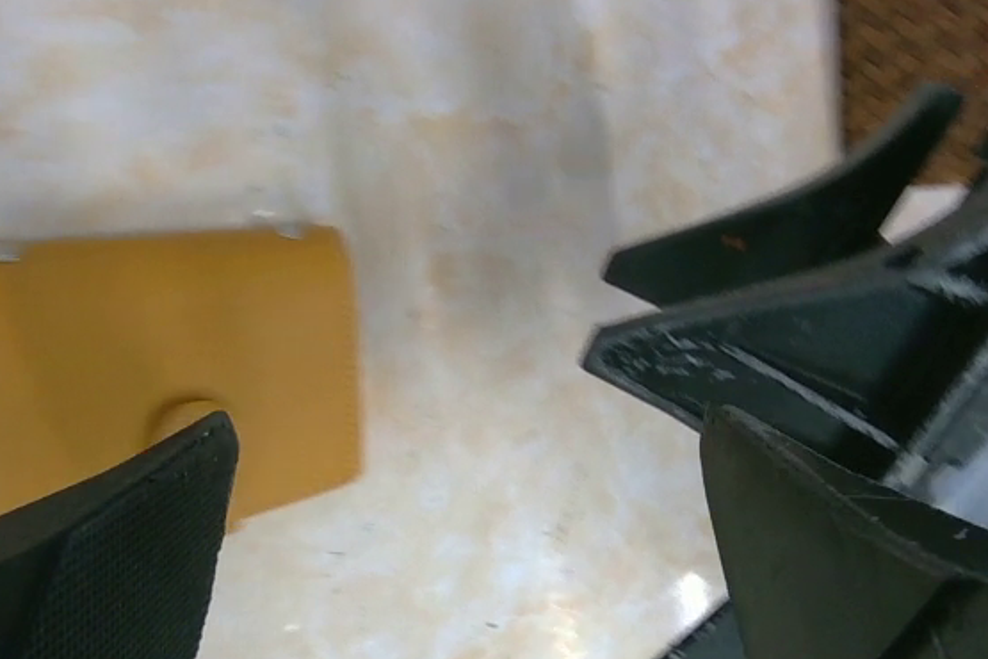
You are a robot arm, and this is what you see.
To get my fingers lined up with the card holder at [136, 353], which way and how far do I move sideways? Lining my fingers up with the card holder takes a sideways move of 8.8 cm to the left.
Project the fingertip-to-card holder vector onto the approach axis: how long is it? Along the tool axis, the card holder sits beyond the tool tip by 4.2 cm.
